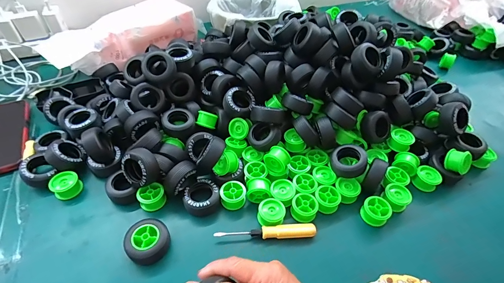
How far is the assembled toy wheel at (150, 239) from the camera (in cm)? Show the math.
Edges: (123, 241), (170, 241)
True size parallel to the image plane ≈ 5.7 cm
Size in pixels = 170 - 123 = 47 px
Focal length ≈ 280 px
Depth = focal length × true size / size in pixels = 280 × 5.7 / 47 = 34.0 cm
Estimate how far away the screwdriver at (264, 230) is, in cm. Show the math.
Edges: (213, 234), (316, 229)
True size parallel to the image plane ≈ 13.0 cm
Size in pixels = √((316 - 213)² + (234 - 229)²) = 103 px
Depth = focal length × true size / size in pixels = 280 × 13.0 / 103 = 35.3 cm
